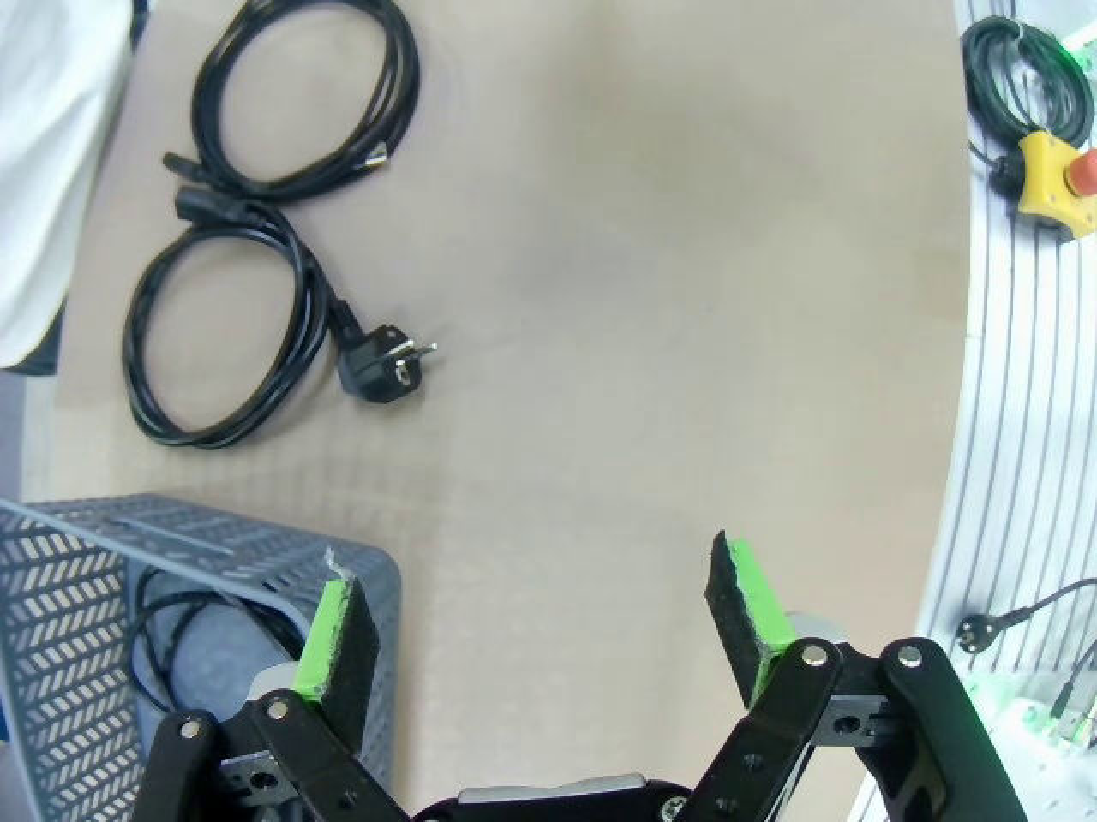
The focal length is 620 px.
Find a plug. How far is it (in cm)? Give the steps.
Pixel: (379, 367)
Endpoints: (355, 394), (386, 326)
Span in the image = sqrt((386 - 355)^2 + (394 - 326)^2) = 75 px
Real span ≈ 3.8 cm
Depth = focal length * real span / span in the image = 620 * 3.8 / 75 = 31.4 cm
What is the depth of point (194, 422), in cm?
34.3
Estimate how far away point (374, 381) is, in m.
0.302
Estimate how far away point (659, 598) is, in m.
0.321
